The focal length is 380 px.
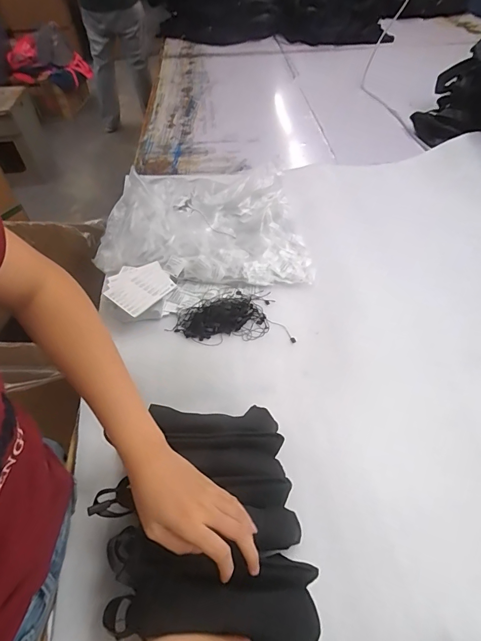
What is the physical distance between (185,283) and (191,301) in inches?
2.17

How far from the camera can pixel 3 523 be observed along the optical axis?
27.7cm

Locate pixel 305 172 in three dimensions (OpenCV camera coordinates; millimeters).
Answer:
(185, -422, 1073)

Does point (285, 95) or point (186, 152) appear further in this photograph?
point (285, 95)

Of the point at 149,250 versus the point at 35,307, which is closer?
the point at 35,307

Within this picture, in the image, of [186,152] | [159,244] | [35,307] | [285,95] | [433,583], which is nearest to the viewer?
[35,307]

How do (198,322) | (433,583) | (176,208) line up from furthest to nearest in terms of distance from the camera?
(176,208) → (198,322) → (433,583)

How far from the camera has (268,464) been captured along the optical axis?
0.467 metres

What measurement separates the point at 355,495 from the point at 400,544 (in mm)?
74

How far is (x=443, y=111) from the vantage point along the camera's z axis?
118.6cm

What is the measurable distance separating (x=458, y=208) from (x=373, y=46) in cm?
135.6

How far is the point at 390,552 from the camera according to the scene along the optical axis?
1.542 ft

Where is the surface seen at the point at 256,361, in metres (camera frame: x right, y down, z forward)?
(0.027, 0.070, 0.642)

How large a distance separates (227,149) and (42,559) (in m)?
1.145

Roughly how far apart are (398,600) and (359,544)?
0.217 feet

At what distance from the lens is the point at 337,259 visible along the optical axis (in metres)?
0.938

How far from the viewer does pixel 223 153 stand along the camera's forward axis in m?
1.177

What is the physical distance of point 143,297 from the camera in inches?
26.44

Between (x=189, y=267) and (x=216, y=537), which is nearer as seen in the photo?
(x=216, y=537)

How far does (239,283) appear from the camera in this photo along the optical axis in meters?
0.759

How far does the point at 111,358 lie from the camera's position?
1.294 ft

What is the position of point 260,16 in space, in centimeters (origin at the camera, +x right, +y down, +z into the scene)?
(10.1, -153.0, 189.9)

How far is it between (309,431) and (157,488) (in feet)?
0.882
